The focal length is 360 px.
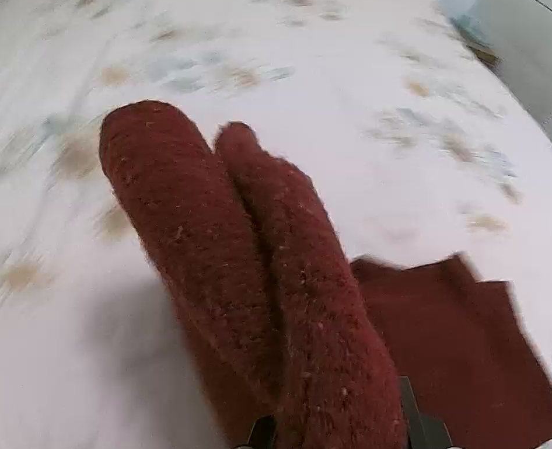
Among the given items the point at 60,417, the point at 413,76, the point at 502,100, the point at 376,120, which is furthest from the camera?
the point at 502,100

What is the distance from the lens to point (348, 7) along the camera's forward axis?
2.872 feet

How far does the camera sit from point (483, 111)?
0.720 metres

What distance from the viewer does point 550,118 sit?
1223 mm

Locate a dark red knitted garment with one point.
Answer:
[252,262]

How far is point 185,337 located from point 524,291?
0.430 meters

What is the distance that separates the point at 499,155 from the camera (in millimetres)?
604

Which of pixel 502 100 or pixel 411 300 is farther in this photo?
pixel 502 100

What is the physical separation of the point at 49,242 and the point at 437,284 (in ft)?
1.354

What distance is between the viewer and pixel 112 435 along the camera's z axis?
0.750 feet

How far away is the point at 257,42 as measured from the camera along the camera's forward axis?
0.640m

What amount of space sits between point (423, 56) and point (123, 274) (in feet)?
2.856

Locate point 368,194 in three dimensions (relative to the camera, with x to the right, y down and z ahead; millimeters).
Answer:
(113, -39, 436)

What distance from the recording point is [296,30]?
0.719 meters

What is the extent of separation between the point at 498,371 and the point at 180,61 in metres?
0.640

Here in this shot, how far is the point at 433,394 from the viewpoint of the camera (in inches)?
11.08

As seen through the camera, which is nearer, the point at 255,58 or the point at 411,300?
the point at 411,300

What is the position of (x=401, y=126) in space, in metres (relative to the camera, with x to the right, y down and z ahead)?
(0.197, -0.167, 0.555)
